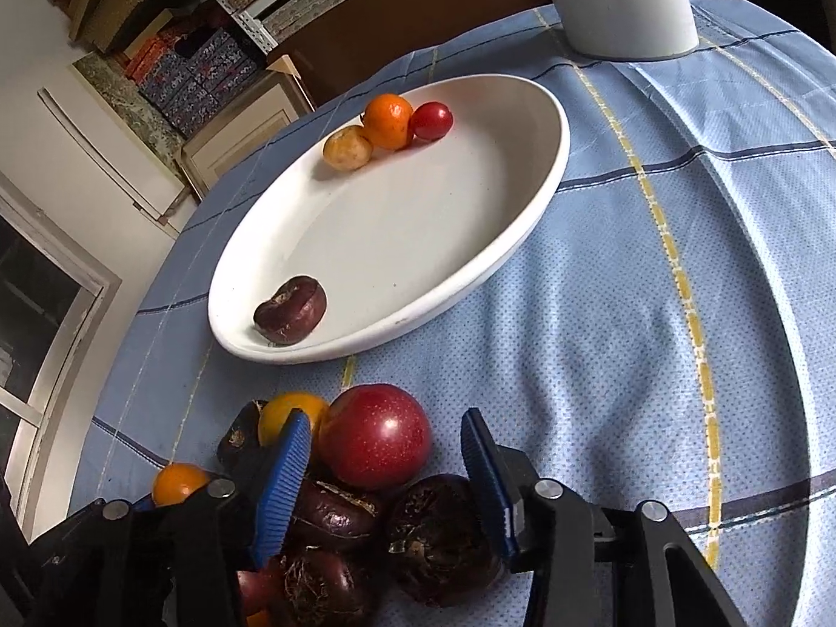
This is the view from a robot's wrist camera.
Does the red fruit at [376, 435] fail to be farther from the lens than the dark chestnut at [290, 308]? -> Yes
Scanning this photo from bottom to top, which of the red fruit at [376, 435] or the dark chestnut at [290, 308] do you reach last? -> The dark chestnut
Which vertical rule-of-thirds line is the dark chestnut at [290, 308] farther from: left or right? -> Right
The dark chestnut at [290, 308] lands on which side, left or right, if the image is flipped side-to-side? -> Right
